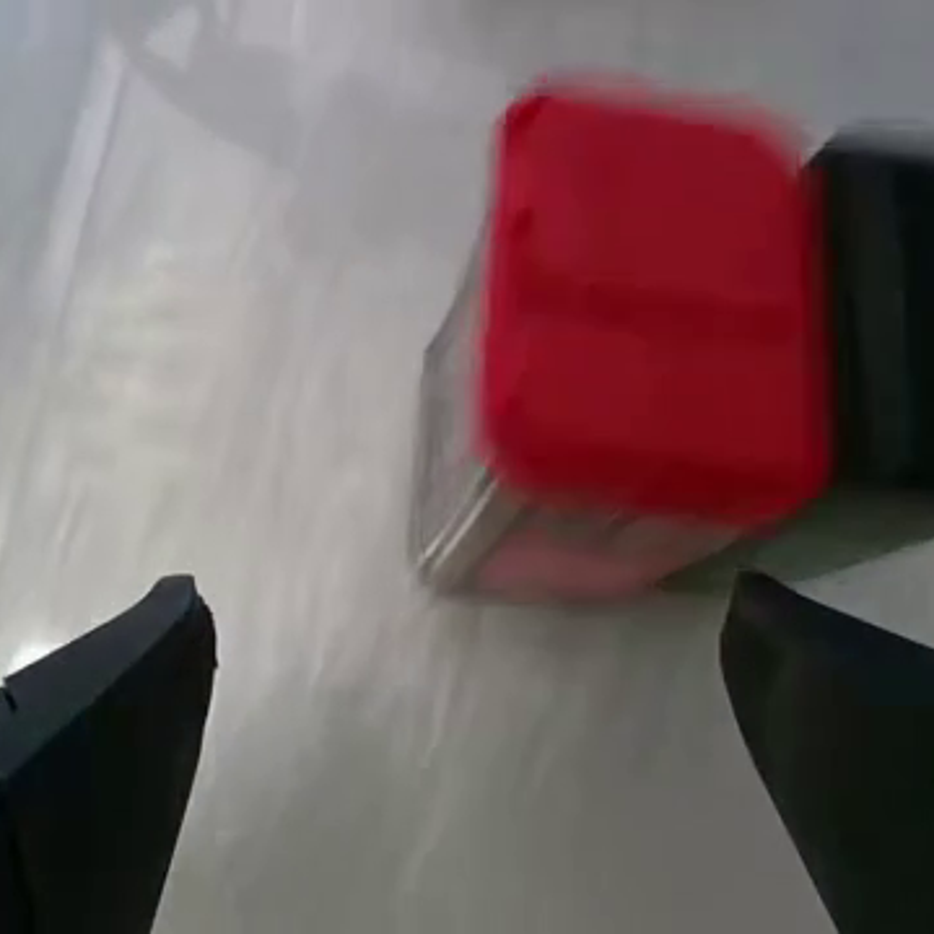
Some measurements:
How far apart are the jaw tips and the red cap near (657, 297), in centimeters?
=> 5.0
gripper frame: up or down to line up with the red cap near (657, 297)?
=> up
